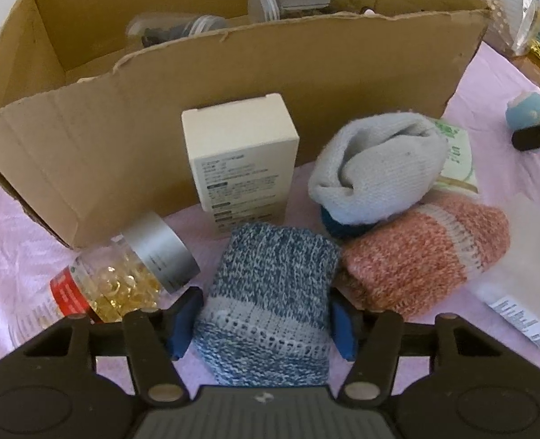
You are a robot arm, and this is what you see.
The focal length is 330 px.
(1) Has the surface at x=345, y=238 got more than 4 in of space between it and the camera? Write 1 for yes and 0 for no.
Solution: 1
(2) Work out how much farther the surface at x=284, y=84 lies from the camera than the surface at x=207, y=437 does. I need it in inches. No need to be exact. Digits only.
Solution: 3
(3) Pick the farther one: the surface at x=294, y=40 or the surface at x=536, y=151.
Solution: surface at x=536, y=151
